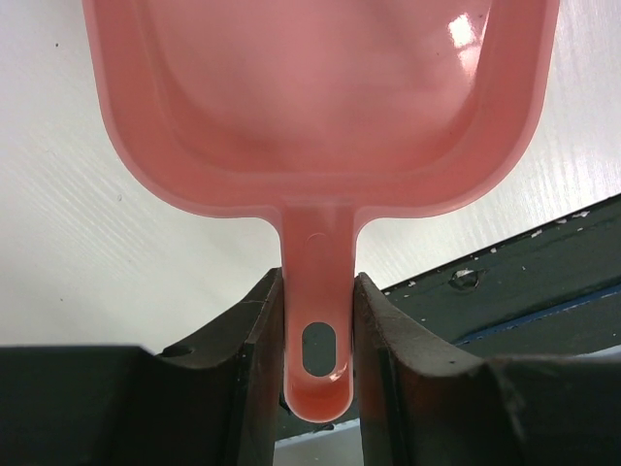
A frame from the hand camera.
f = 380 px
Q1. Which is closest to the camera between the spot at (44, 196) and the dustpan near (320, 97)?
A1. The closer one is the dustpan near (320, 97).

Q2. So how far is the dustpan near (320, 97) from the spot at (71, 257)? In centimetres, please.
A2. I get 17cm.

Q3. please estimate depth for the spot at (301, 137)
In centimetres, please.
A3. 15cm from the camera.

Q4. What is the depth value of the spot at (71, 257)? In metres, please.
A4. Close to 0.21m.

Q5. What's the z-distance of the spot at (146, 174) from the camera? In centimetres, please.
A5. I'd say 13cm.

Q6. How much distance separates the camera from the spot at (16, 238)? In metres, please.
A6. Roughly 0.21m.

